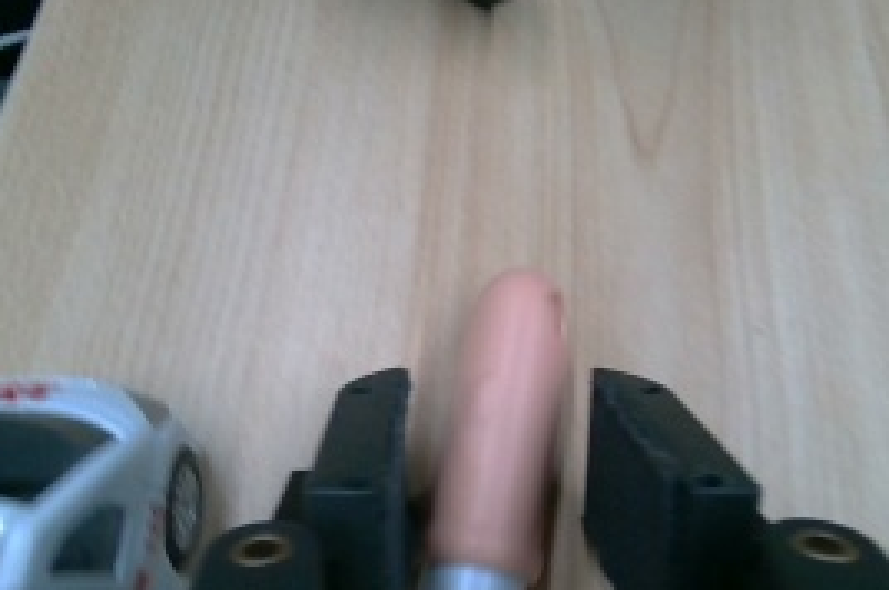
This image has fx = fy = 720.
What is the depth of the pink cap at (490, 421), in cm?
9.1
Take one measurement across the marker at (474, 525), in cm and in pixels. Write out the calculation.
True span: about 1.4 cm
Edges: (436, 518), (543, 540)
Apparent span = sqrt((543 - 436)^2 + (540 - 518)^2) = 109 px
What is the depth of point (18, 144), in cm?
13.3
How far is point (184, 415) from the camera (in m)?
0.114
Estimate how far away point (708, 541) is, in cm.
6.8
